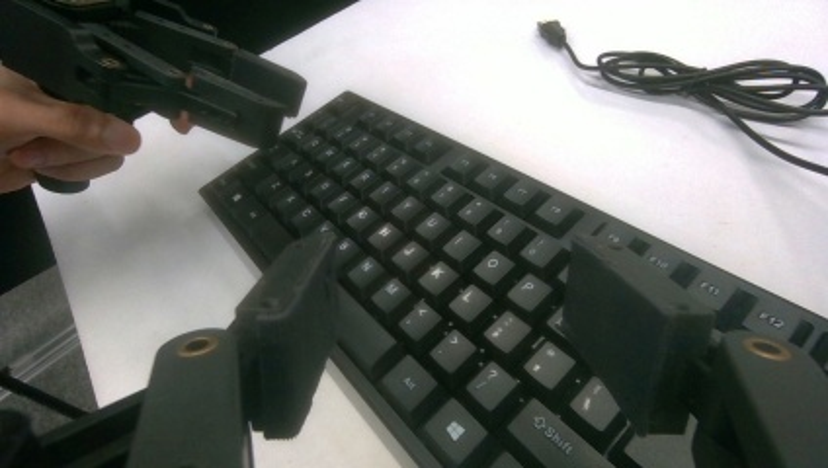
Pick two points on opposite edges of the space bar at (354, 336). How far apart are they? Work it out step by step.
Actual size ~ 1.6 cm
Opposite edges: (344, 347), (371, 320)
Size in the image = sqrt((371 - 344)**2 + (347 - 320)**2) = 38 px
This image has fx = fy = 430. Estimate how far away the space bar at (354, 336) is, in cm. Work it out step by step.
Distance = focal length * actual size / size in the image = 430 * 1.6 / 38 = 18.1 cm
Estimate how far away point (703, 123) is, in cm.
23.9
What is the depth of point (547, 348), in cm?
15.1
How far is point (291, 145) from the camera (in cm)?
28.1
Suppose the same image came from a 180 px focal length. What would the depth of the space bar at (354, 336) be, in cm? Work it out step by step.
Distance = focal length * actual size / size in the image = 180 * 1.6 / 38 = 7.6 cm
